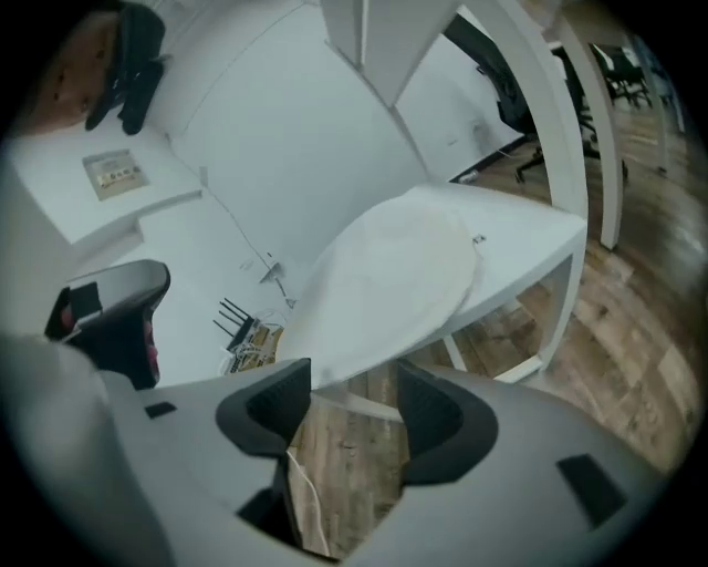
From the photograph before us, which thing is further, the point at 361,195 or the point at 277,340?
the point at 361,195

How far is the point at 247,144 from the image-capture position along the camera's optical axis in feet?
3.046

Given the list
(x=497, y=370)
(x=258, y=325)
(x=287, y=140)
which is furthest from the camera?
(x=287, y=140)

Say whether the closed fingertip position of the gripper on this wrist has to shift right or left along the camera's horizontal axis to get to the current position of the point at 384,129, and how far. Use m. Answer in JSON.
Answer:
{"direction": "right", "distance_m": 0.224}

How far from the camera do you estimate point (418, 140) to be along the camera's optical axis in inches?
36.21

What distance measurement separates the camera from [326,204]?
1.215 metres

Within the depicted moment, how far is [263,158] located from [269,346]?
4.314 ft

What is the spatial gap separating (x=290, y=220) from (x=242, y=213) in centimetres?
45.3

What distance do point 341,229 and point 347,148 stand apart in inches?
24.07

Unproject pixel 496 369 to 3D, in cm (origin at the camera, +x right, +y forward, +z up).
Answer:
(35.7, 31.2, -21.5)

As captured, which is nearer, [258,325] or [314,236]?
[258,325]

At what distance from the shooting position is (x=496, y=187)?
2.419 ft

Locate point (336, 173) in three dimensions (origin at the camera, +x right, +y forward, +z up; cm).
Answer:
(-11.5, 108.3, 79.4)

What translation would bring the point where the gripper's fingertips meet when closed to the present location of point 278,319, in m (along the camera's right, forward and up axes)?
(-0.552, 1.072, -0.222)

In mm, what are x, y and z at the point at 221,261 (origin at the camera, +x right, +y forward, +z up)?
(-927, 1002, 148)

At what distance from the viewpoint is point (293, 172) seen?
1.073m

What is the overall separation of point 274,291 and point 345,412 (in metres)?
1.040

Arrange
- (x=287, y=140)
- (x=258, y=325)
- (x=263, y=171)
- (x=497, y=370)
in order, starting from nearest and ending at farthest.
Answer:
1. (x=497, y=370)
2. (x=258, y=325)
3. (x=287, y=140)
4. (x=263, y=171)

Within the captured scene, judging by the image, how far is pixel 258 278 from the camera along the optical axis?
1189mm

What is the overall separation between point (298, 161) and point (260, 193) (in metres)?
0.401

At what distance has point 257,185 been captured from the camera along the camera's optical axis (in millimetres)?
1116

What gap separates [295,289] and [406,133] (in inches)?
55.25

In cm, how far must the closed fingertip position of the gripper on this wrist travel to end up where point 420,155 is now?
42.8

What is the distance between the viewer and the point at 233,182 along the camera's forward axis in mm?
1084

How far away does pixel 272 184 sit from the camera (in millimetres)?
1120

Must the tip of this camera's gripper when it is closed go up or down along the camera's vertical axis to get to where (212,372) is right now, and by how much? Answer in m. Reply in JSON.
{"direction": "down", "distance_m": 0.444}

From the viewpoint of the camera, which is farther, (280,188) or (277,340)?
(280,188)
